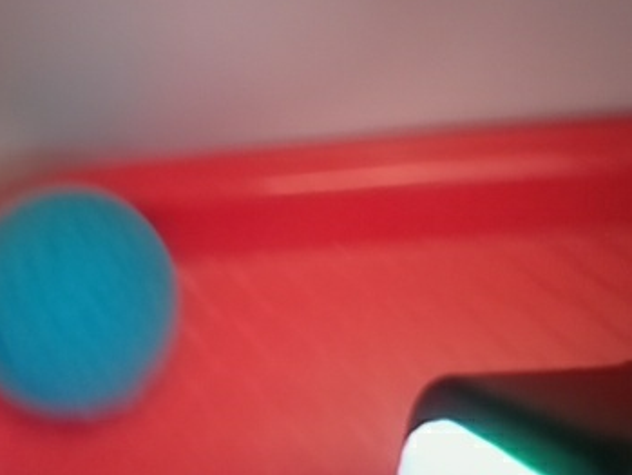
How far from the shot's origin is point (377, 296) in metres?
0.170

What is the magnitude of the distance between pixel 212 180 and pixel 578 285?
10.4 centimetres

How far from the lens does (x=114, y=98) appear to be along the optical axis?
6.13 inches

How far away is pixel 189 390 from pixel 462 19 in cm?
11.7

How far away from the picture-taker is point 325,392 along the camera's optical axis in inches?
6.22

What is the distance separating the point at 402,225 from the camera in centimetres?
17.6

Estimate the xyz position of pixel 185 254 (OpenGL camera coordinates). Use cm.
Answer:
(-3.7, -0.5, -17.0)

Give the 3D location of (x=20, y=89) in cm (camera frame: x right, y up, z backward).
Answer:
(-7.8, 4.0, -14.8)

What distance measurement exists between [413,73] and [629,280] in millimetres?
82

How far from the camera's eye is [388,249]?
176 mm

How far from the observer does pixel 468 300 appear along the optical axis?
6.76 inches

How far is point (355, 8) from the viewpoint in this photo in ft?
0.481

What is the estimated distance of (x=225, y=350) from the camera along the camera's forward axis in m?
0.160

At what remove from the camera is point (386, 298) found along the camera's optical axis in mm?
170

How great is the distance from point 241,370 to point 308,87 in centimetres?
7.8

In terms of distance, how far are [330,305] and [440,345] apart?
3.0 cm

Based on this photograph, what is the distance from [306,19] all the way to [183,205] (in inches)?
2.33

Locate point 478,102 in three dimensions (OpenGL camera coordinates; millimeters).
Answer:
(45, 38, -176)
